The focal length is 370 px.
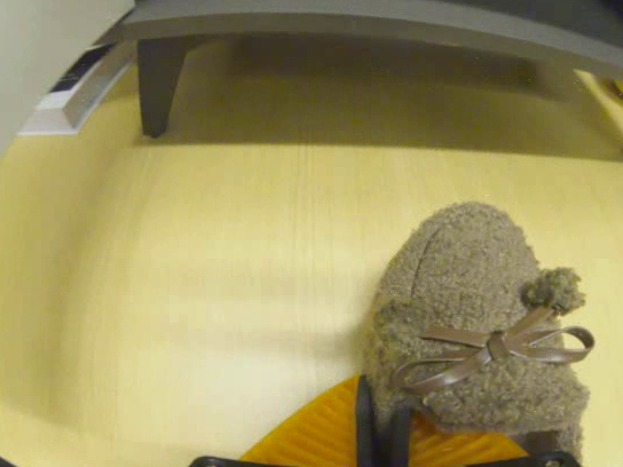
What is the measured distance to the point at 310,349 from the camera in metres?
0.187

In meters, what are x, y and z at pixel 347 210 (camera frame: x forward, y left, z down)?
(0.232, -0.023, -0.017)

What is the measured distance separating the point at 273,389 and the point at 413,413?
98 millimetres

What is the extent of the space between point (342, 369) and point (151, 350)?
0.352 feet

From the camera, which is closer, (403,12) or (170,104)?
(403,12)

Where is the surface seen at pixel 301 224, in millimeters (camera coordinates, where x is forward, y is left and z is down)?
(227, 6, -6)

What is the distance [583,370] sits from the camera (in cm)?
16.7

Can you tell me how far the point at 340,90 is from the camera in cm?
29.3

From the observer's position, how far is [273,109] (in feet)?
0.921

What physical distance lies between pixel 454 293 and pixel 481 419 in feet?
0.174

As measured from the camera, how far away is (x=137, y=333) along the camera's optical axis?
190 mm

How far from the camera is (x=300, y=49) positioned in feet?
1.079

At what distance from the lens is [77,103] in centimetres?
27.3

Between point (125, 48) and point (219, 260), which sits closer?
point (219, 260)

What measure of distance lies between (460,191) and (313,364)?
16.3cm

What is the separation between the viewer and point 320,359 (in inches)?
7.26

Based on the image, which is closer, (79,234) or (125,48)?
(79,234)

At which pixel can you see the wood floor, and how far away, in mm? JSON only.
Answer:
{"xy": [187, 262], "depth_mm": 214}
